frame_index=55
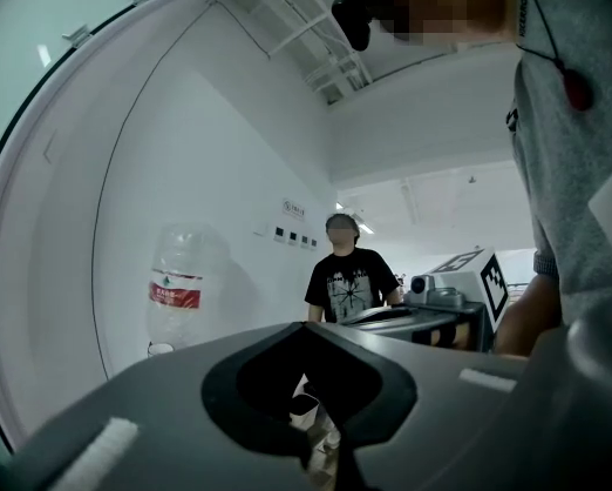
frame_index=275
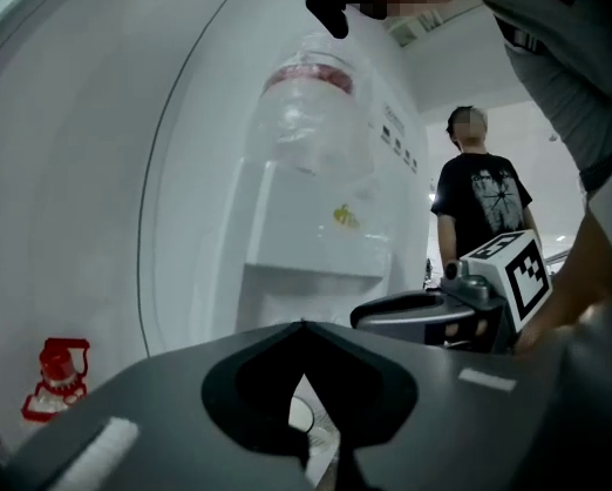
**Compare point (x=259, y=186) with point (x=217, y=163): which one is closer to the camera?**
Point (x=259, y=186), it seems.

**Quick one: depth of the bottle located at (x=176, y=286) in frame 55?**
It's 456 mm away.

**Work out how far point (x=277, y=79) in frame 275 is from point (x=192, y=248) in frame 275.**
I get 406 mm.

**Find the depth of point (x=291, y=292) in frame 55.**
It's about 1211 mm away.

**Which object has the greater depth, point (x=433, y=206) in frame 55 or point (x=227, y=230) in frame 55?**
My answer is point (x=433, y=206) in frame 55.

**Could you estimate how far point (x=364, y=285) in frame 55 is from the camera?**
893 mm, roughly.

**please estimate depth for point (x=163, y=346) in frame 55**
About 400 mm from the camera.

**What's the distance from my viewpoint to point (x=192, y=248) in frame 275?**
Depth: 357 mm.

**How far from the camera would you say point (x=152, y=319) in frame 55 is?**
Maybe 433 mm.

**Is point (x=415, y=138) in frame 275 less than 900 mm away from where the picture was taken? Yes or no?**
no

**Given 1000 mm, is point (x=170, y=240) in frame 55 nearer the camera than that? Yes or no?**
yes

